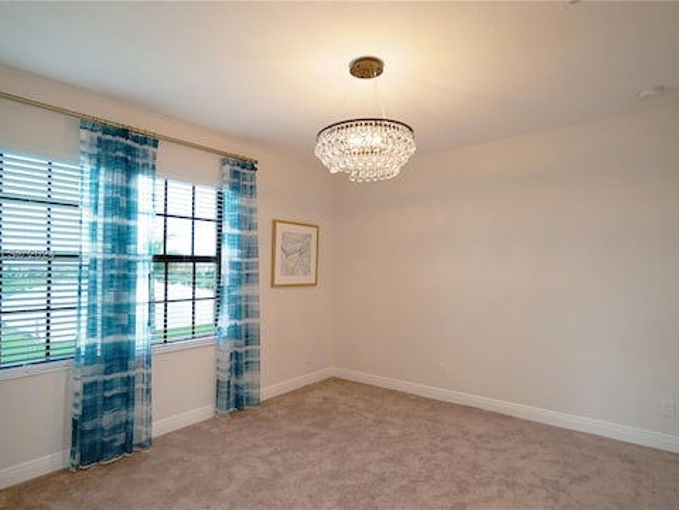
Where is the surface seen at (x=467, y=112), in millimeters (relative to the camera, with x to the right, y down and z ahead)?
(1021, -1140, 3295)

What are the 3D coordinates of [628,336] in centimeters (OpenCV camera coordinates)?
(234, 66, 337)

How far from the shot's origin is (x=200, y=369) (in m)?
3.63

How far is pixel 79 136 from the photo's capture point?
2.81m

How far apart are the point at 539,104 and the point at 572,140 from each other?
749mm

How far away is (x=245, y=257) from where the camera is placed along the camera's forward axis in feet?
12.8

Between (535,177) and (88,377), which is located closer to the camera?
(88,377)

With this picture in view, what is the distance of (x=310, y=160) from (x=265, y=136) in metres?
0.93

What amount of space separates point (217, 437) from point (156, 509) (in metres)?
0.96

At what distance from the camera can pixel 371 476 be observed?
108 inches

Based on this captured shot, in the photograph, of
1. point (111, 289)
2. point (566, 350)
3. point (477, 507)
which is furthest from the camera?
point (566, 350)

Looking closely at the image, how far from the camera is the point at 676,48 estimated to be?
2354 millimetres

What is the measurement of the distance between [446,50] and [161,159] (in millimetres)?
2349

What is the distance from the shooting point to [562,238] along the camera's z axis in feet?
12.1

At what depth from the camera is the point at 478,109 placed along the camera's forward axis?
3235 millimetres

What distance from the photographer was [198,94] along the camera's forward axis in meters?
2.91

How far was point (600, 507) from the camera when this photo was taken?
244 cm

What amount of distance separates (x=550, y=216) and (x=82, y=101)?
393cm

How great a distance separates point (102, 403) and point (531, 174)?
4.03m

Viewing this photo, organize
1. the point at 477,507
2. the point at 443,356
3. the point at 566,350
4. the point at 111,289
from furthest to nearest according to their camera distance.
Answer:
the point at 443,356 → the point at 566,350 → the point at 111,289 → the point at 477,507

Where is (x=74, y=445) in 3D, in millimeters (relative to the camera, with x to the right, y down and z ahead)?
(-1802, 1291, 2700)

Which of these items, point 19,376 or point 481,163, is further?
point 481,163
